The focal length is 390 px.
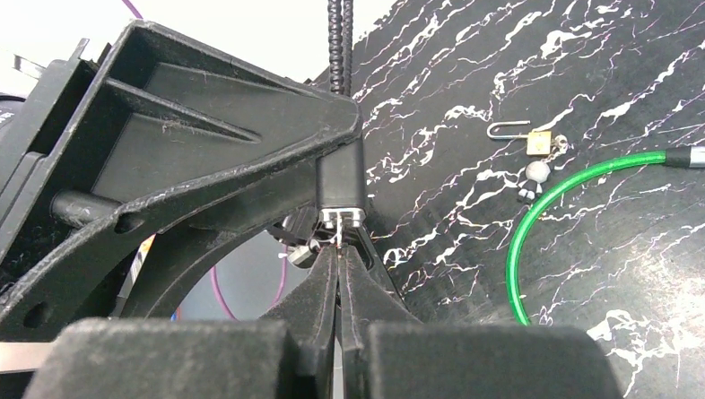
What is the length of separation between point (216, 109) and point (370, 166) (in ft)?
1.625

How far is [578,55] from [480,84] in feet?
0.399

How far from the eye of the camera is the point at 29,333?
10.0 cm

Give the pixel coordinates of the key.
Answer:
[338,234]

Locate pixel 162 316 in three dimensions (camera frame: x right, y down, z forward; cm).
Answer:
(-8.0, 4.9, 16.0)

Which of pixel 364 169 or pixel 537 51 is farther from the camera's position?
pixel 537 51

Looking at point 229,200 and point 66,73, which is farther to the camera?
point 229,200

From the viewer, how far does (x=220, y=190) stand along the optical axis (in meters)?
0.121

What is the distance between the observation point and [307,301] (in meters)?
0.089

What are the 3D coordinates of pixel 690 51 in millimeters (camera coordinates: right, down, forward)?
(367, -161, 429)

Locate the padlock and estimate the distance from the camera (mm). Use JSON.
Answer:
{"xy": [539, 143], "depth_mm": 477}

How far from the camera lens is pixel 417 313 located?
52.2cm

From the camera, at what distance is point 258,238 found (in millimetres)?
714

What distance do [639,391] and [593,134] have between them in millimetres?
277

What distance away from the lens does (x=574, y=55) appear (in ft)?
1.613

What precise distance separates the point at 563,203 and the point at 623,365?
0.179 m

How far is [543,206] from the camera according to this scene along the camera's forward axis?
18.31 inches

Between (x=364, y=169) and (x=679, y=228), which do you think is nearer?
(x=364, y=169)

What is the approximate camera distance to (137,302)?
0.497 feet
